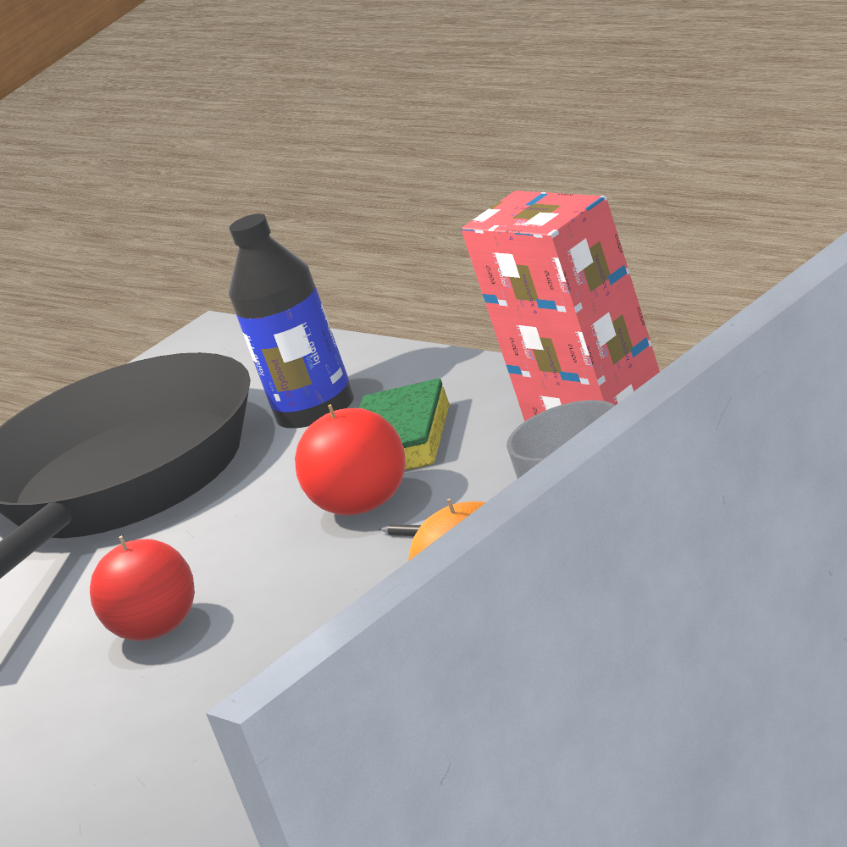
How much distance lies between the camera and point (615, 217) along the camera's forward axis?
465.7 cm

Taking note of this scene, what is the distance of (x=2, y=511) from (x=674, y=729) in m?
1.117

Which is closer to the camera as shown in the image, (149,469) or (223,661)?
(223,661)

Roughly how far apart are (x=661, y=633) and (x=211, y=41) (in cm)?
539.6

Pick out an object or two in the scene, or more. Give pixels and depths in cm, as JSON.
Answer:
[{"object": "pan", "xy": [118, 447], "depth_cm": 227.4}, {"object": "bottle", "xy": [285, 328], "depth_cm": 216.8}]

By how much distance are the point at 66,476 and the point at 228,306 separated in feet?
8.554

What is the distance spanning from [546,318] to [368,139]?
3.455 meters

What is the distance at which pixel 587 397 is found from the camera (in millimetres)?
2016

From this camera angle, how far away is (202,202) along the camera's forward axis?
5.390 metres

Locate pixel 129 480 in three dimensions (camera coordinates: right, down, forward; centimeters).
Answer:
(-22.3, 4.3, 210.3)

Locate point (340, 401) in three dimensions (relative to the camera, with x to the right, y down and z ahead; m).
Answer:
(-0.066, -0.018, 2.207)

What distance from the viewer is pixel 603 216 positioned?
6.513 feet

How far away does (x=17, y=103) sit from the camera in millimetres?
6434

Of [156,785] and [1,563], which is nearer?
[156,785]

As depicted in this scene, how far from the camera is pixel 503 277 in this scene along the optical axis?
2.012 meters

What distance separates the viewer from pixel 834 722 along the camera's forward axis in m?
1.199

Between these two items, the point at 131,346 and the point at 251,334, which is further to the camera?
the point at 131,346

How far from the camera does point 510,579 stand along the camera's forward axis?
41.69 inches
